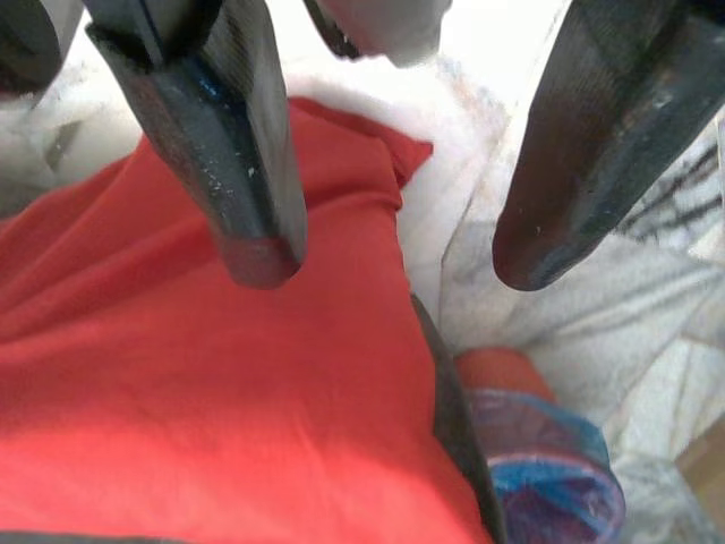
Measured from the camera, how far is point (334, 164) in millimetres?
444

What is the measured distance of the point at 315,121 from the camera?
492 millimetres

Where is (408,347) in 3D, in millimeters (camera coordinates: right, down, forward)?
(28, 47, 293)

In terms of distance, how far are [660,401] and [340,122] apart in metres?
0.768

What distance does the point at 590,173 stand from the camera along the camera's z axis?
0.207 feet

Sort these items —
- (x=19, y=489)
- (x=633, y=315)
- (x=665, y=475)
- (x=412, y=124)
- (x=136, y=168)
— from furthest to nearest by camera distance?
(x=665, y=475), (x=633, y=315), (x=412, y=124), (x=136, y=168), (x=19, y=489)

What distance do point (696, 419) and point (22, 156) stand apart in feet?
4.108

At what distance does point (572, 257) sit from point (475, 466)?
36.8 cm

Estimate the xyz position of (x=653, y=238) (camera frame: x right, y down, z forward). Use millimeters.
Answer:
(431, -57, 662)

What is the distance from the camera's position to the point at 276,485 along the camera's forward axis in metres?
0.201

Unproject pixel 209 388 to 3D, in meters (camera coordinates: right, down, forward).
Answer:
(-0.074, 0.053, 0.212)

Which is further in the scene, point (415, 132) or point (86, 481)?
point (415, 132)

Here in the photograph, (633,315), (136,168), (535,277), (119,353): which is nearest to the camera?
(535,277)

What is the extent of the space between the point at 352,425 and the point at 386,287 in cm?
13.4

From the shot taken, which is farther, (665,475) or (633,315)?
(665,475)

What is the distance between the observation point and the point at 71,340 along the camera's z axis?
0.712 ft

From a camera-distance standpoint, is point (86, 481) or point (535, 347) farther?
point (535, 347)

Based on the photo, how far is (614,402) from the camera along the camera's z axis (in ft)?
2.735

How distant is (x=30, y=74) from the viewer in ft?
1.042

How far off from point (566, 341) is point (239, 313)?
26.40 inches

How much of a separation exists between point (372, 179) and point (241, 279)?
40.0cm

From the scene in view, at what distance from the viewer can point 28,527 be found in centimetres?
19.1

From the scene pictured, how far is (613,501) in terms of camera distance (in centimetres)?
57.6
